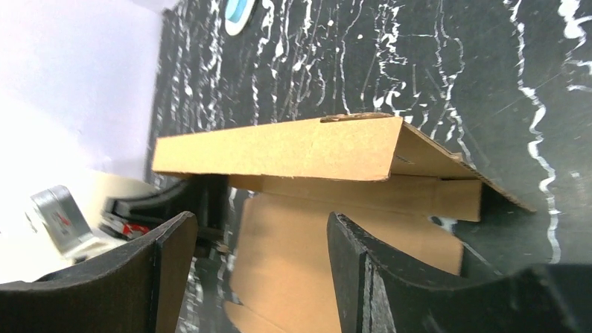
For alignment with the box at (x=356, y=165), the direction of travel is right.
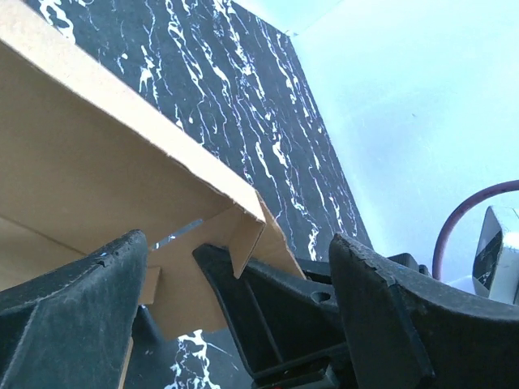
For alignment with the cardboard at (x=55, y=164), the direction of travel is left.
